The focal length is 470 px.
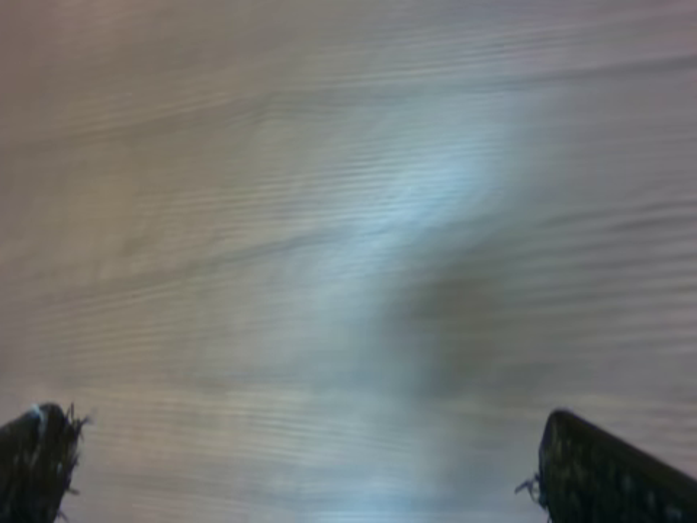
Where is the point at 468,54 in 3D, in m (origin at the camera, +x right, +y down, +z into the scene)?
(0.078, -0.135, 0.312)

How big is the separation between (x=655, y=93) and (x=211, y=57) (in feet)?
0.97

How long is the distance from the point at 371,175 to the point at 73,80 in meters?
0.26

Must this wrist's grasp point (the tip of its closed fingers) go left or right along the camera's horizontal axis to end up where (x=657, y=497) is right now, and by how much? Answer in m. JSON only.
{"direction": "right", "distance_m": 0.049}

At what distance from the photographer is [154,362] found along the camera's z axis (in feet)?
1.22

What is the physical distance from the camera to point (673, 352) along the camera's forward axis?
11.80 inches

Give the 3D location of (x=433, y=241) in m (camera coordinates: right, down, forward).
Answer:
(0.057, -0.013, 0.324)

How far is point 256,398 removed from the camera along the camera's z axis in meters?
0.35

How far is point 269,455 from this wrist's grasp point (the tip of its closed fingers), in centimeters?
29.0

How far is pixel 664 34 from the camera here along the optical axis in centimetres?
29.1

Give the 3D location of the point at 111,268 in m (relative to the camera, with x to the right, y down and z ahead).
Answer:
(-0.196, 0.005, 0.374)

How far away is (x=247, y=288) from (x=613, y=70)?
0.918ft

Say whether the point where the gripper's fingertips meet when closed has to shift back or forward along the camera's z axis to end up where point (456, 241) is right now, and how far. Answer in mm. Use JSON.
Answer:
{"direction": "forward", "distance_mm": 226}

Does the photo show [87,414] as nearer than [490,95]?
No

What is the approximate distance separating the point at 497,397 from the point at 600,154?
16.8 centimetres

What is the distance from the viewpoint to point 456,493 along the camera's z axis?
330 mm

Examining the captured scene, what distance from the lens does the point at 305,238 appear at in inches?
13.41

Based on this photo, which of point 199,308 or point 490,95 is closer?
point 490,95

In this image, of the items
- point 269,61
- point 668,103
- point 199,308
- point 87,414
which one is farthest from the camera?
point 87,414

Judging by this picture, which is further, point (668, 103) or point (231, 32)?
point (231, 32)

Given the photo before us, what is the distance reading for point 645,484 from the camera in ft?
0.23

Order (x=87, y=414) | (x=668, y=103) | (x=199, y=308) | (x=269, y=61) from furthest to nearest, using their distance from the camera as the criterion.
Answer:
1. (x=87, y=414)
2. (x=199, y=308)
3. (x=269, y=61)
4. (x=668, y=103)

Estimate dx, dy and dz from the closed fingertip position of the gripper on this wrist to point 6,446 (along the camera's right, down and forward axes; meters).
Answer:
(-0.046, -0.005, -0.025)

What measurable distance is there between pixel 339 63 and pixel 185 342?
240mm

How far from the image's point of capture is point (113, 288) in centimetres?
37.5

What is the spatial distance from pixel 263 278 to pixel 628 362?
0.25m

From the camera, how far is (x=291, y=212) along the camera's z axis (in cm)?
34.2
